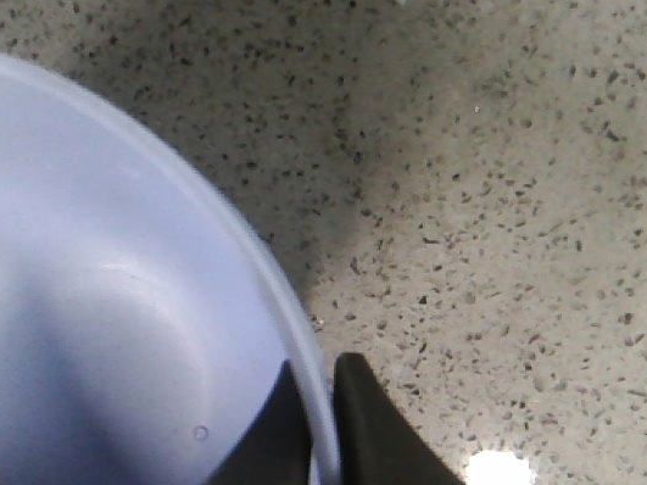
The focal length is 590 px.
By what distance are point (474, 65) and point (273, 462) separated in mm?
114

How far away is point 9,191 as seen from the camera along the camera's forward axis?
0.136 m

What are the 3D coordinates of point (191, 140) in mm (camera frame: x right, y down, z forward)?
(-36, -28, 163)

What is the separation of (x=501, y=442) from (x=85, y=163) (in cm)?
12.7

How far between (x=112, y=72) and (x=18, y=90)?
5.4cm

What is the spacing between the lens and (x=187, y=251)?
135 millimetres

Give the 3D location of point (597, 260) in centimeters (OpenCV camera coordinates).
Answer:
(7.1, 0.5, 15.4)

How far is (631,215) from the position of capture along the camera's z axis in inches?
5.99

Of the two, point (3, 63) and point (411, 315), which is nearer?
point (3, 63)

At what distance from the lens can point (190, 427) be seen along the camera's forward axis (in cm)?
14.5

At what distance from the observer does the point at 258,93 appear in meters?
0.159

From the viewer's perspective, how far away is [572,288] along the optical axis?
0.512 ft

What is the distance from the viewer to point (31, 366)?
149 mm

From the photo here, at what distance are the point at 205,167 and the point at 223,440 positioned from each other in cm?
7.1

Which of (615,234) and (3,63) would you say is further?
(615,234)

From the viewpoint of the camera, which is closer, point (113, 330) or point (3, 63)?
point (3, 63)

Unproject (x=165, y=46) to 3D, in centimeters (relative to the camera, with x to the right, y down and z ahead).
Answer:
(-4.2, -5.2, 16.1)

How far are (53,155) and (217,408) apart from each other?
6.8cm

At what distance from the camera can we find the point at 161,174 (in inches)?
4.88

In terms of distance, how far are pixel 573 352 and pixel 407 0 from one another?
10.1 cm

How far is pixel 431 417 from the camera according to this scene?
0.164 metres
